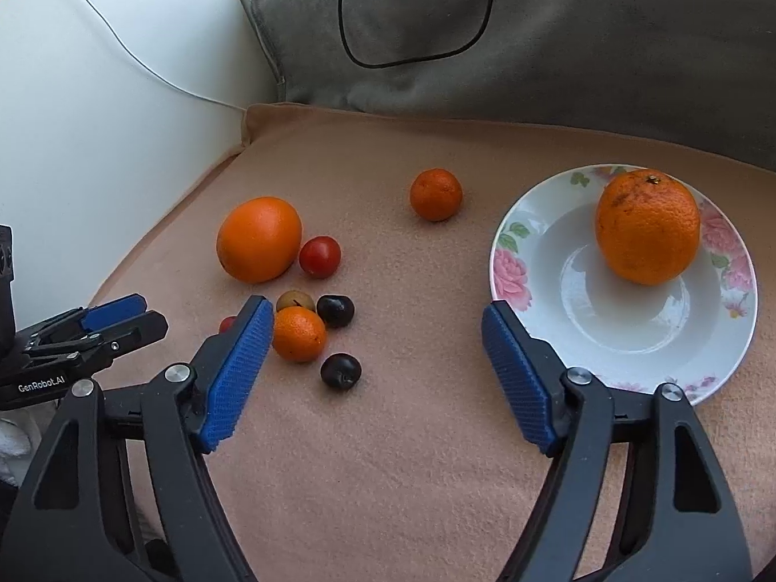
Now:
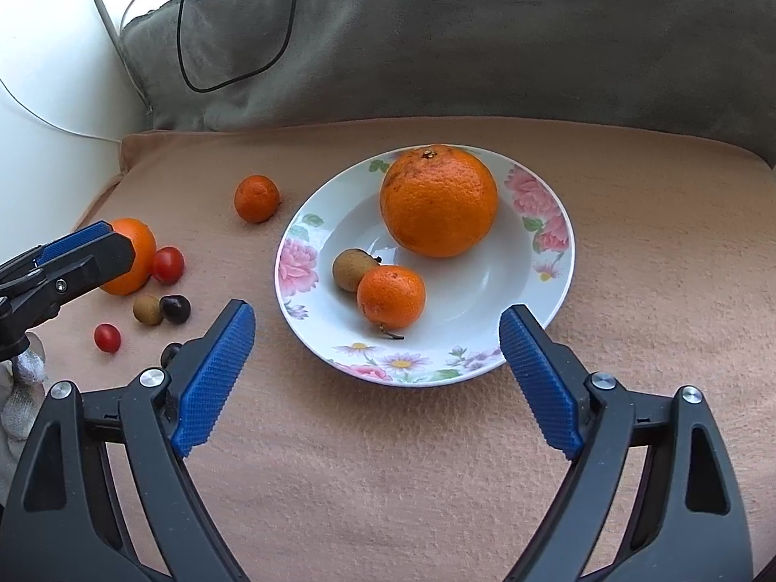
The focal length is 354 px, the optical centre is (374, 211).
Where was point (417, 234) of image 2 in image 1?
[640, 261]
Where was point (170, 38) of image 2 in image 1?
[321, 5]
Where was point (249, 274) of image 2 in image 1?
[432, 280]
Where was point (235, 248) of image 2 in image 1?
[409, 247]
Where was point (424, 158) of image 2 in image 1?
[649, 183]
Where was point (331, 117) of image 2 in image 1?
[510, 116]
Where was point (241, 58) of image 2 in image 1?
[415, 38]
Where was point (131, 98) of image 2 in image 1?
[260, 65]
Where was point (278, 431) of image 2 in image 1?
[475, 463]
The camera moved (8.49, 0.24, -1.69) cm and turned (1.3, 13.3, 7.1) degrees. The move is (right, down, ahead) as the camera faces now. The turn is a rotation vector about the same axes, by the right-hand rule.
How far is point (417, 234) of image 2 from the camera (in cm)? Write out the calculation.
In image 1: (640, 261)
Lens distortion: too large to triangulate
Depth ≈ 19.5 cm
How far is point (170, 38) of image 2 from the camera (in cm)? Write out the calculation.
In image 1: (321, 5)
Lens distortion: too large to triangulate
Depth ≈ 34.3 cm
